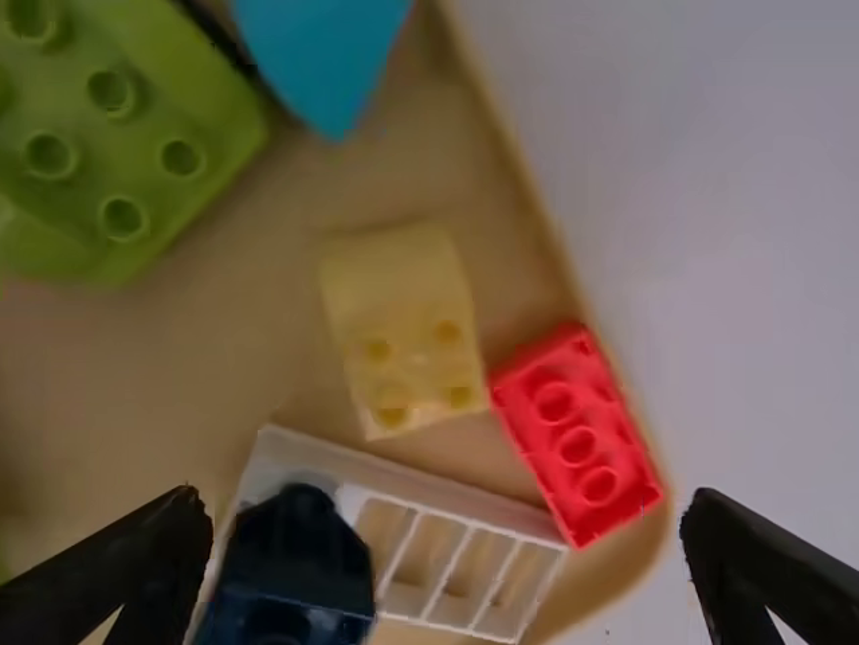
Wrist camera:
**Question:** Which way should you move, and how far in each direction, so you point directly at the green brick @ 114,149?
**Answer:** left 6 centimetres; up 6 centimetres

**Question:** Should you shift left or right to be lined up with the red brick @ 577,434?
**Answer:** right

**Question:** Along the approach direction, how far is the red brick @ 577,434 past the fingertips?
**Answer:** 6 centimetres

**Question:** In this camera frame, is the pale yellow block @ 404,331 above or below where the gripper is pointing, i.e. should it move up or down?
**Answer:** up

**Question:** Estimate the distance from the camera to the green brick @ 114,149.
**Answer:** 10 centimetres

